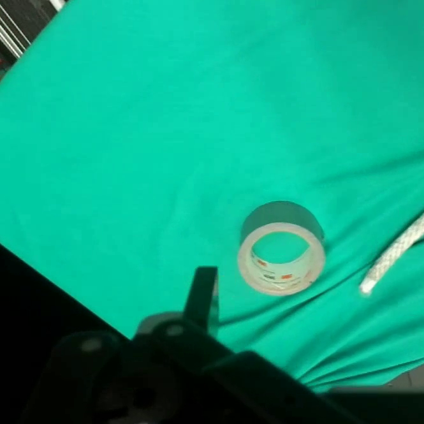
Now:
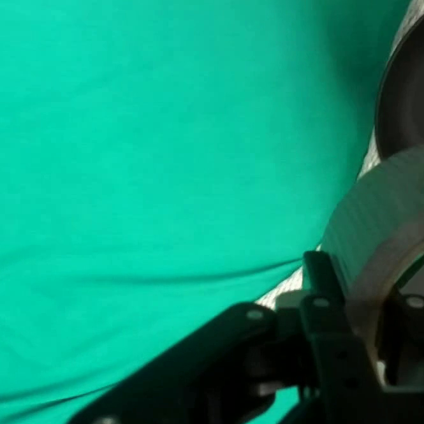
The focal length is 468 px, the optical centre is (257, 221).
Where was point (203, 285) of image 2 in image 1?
out of view
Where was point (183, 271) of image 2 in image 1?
[409, 149]
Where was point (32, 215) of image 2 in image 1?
[264, 135]
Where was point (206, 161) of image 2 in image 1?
[423, 32]
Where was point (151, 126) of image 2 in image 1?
[367, 13]
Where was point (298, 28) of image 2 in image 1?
out of view
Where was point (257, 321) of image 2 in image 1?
on the gripper
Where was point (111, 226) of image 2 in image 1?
[336, 125]
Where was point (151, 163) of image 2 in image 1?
[369, 51]
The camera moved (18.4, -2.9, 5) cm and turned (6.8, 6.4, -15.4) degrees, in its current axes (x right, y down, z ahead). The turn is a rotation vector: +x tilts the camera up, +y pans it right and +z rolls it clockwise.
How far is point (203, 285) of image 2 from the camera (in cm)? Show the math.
Match in image 1: out of view, so can't triangulate
Estimated depth ≈ 46.6 cm
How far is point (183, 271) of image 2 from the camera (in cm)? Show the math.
Match in image 1: (409, 149)
Lens distortion: small
With the camera's turn undone = (409, 149) rotated by (-6.8, -6.4, 15.4) degrees = (359, 240)
Shift in x = 359 − 183 = 176 px
Pixels from centre = 359 − 257 = 102 px
Depth = (focal length × move right − pixels from centre × move ahead) ÷ shift = (468 × 18.4 − 102 × 5) ÷ 176 = (8611.2 − 510) ÷ 176 = 8101.2 ÷ 176 = 46.0 cm
